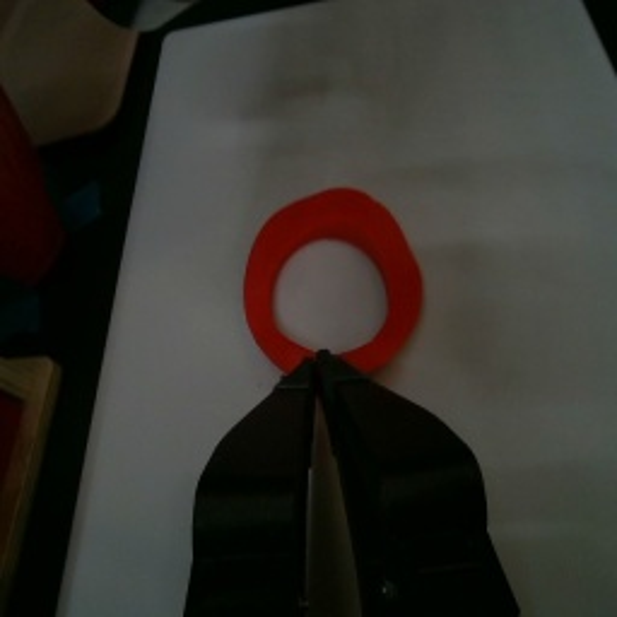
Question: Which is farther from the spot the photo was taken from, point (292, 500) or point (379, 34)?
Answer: point (379, 34)

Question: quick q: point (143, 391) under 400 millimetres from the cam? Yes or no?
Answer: yes

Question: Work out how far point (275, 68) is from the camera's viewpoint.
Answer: 240 millimetres

